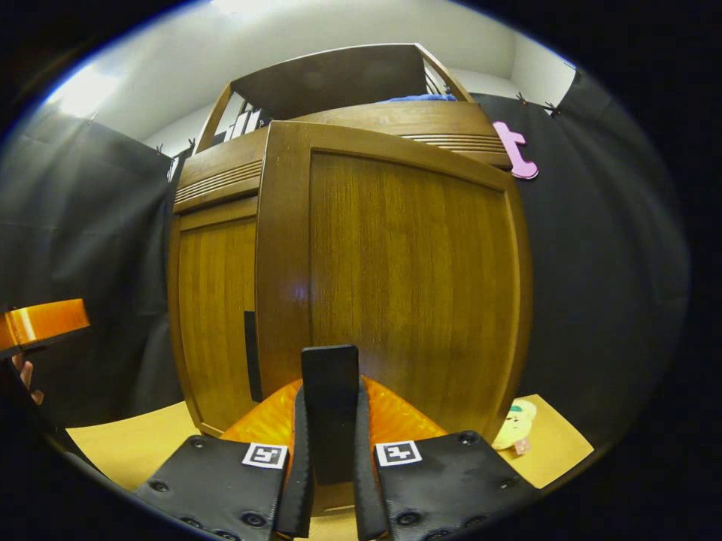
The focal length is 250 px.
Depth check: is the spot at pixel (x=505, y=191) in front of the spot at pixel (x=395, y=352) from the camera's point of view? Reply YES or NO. NO
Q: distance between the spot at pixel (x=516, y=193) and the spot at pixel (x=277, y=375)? Approx. 33.4 cm
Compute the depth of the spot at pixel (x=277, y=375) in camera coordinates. Approx. 14.9 cm
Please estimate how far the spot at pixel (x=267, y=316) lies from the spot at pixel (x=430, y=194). Approx. 17.7 cm
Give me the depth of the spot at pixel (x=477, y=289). Approx. 21.1 cm
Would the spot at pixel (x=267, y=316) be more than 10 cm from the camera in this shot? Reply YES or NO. YES
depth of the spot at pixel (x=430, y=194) Approx. 20.2 cm
